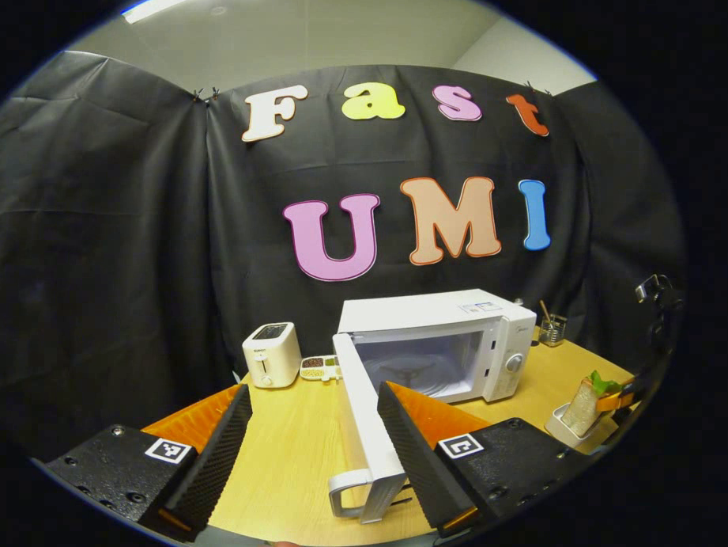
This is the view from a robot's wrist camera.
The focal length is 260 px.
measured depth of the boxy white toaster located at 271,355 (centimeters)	56.6
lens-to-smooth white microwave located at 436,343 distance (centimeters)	63.8
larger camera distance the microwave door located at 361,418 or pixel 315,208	pixel 315,208
